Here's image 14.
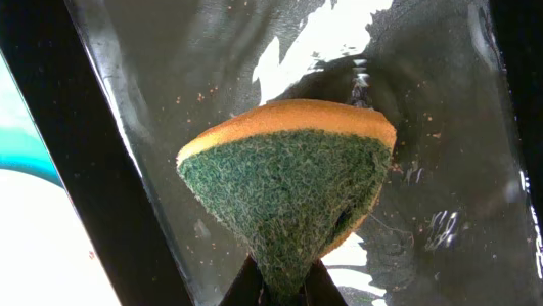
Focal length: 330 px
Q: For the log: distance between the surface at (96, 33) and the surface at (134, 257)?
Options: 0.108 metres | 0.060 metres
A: 0.108 metres
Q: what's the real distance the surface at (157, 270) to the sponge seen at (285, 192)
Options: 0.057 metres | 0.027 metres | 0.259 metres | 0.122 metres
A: 0.122 metres
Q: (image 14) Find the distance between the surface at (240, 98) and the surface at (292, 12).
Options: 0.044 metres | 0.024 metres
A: 0.044 metres
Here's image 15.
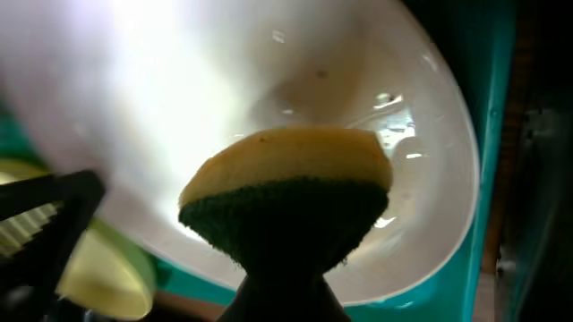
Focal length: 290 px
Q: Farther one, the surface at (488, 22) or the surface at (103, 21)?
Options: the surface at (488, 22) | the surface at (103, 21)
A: the surface at (103, 21)
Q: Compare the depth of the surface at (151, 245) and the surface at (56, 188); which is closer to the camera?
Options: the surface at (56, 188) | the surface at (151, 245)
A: the surface at (56, 188)
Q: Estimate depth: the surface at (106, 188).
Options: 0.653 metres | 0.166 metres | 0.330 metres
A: 0.166 metres
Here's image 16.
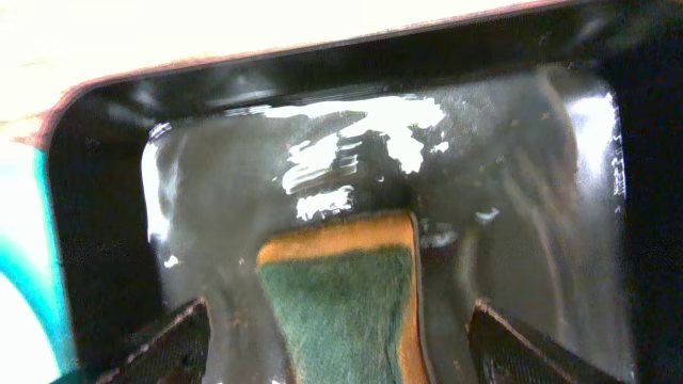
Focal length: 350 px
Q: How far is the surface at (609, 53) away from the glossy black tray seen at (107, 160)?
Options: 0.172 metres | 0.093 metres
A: 0.172 metres
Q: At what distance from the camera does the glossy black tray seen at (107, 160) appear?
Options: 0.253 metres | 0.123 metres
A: 0.123 metres
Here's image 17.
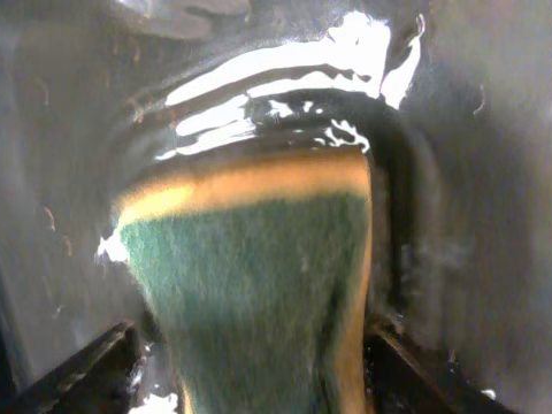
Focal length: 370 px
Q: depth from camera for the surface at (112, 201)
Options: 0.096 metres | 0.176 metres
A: 0.096 metres
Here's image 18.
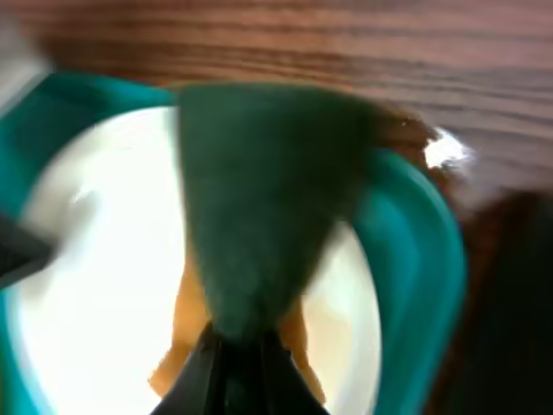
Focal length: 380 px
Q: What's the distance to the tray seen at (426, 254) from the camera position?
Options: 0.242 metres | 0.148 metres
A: 0.148 metres
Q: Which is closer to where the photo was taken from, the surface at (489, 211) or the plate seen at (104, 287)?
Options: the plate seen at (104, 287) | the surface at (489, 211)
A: the surface at (489, 211)
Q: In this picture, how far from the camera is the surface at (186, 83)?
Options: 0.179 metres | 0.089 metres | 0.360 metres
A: 0.179 metres
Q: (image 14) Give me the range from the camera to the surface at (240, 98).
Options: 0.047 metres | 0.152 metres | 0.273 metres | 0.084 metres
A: 0.152 metres
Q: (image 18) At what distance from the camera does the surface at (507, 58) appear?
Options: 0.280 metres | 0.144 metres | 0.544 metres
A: 0.144 metres
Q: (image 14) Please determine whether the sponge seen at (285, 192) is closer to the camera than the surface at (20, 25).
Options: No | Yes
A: Yes
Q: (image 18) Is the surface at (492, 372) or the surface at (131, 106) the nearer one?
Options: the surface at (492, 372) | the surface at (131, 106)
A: the surface at (492, 372)
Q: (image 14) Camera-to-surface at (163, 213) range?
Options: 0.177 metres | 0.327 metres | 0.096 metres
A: 0.177 metres
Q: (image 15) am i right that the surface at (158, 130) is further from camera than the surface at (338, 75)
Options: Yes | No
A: Yes
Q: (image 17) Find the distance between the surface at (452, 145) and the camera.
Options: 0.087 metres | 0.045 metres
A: 0.087 metres
